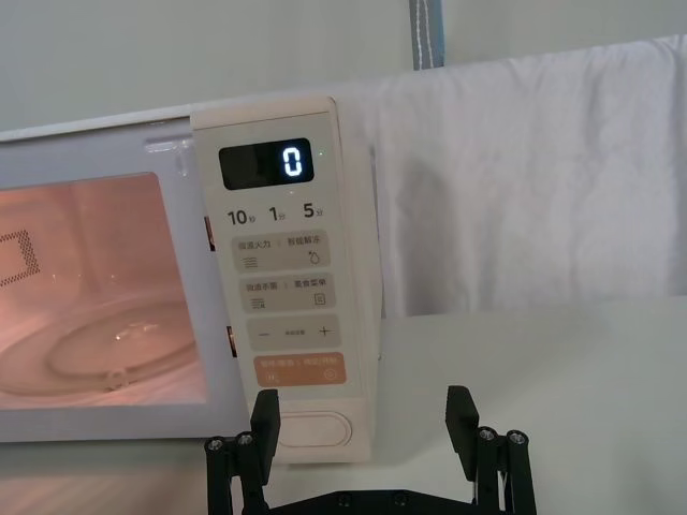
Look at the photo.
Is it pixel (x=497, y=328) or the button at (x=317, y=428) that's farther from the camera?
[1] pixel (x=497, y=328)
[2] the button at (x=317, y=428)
1
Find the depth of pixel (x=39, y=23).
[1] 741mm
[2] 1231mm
1
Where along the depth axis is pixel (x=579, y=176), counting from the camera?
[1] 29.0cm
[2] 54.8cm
2
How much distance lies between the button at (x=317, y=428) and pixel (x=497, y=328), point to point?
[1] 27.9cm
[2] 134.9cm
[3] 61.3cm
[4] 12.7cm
1
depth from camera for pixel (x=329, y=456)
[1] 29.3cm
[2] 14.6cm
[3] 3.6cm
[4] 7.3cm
1
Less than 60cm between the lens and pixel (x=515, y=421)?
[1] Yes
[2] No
1
